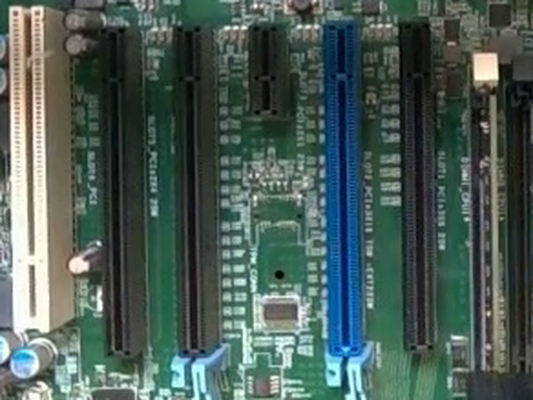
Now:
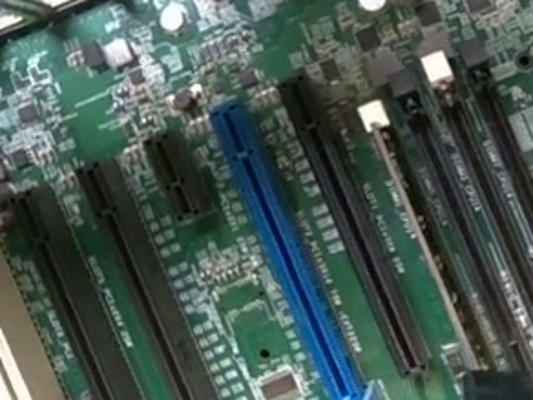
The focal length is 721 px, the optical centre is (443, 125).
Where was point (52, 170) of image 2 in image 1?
[147, 18]
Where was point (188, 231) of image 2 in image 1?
[255, 128]
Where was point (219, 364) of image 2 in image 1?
[232, 267]
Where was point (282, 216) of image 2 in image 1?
[355, 149]
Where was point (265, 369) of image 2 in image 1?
[273, 290]
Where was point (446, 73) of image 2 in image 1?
out of view
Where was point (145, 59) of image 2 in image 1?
out of view
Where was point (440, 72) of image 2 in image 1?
out of view
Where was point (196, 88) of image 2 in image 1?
out of view
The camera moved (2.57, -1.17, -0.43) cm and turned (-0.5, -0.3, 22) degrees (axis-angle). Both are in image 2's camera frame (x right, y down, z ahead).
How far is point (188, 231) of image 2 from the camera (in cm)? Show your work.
Match in image 1: (255, 128)
Lens distortion: small
Without the rotation = (255, 128) rotated by (0.5, 0.3, -22) degrees = (273, 191)
Shift in x = 273 - 188 = 85 px
Pixels from centre = 273 - 443 = -170 px
Depth = (focal length * move right - pixels from centre * move ahead) / shift = (721 * 2.57 - (-170) * (-0.43)) / 85 = (1852.97 - 73.1) / 85 = 1779.87 / 85 = 20.9 cm
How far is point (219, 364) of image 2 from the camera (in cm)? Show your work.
Match in image 1: (232, 267)
Lens distortion: small
Without the rotation = (232, 267) rotated by (0.5, 0.3, -22) degrees = (304, 328)
Shift in x = 304 - 219 = 85 px
Pixels from centre = 304 - 443 = -139 px
Depth = (focal length * move right - pixels from centre * move ahead) / shift = (721 * 2.57 - (-139) * (-0.43)) / 85 = (1852.97 - 59.77) / 85 = 1793.2 / 85 = 21.1 cm
